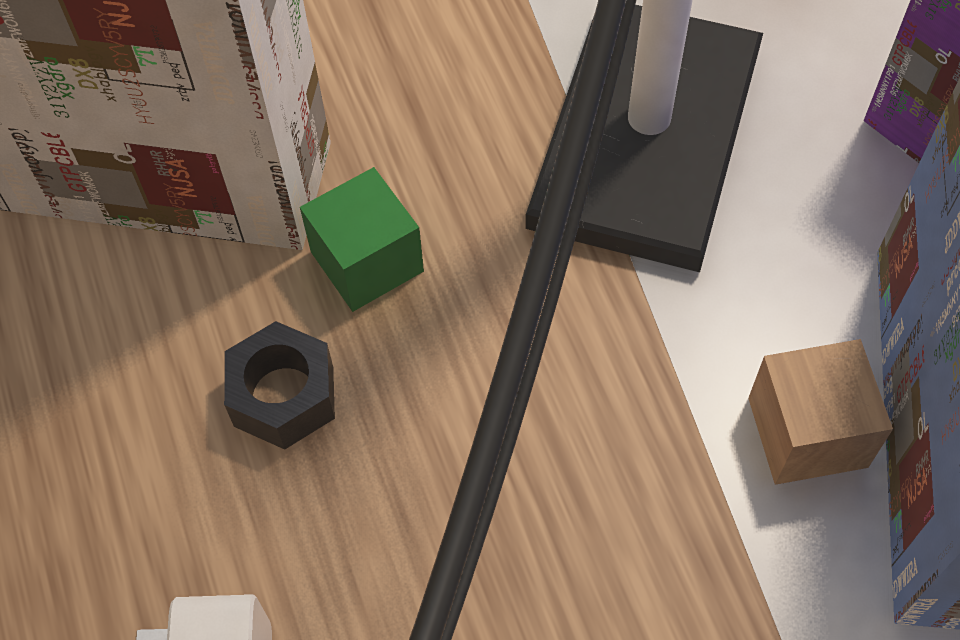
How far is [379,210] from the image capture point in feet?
1.700

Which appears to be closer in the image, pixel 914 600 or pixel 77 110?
pixel 914 600

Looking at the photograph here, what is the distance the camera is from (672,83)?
528 millimetres

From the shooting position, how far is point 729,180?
562mm

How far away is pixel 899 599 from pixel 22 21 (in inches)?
14.00

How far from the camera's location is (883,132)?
1.865 ft

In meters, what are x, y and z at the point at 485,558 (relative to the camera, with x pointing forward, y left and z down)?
(0.487, -0.002, 0.086)

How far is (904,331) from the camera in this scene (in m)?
0.490

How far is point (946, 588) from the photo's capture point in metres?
0.433

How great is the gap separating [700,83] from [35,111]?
267mm

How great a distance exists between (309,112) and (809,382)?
0.711 feet

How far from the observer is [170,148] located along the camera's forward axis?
497 mm

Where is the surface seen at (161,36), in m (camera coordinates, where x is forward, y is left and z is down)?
(0.439, 0.104, -0.092)

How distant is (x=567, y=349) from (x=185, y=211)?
0.161m

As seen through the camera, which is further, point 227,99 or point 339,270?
point 339,270

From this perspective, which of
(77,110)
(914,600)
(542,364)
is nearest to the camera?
(914,600)

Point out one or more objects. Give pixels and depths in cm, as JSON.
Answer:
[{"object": "cube", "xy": [818, 411], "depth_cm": 47.2}]

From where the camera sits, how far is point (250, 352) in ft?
1.656
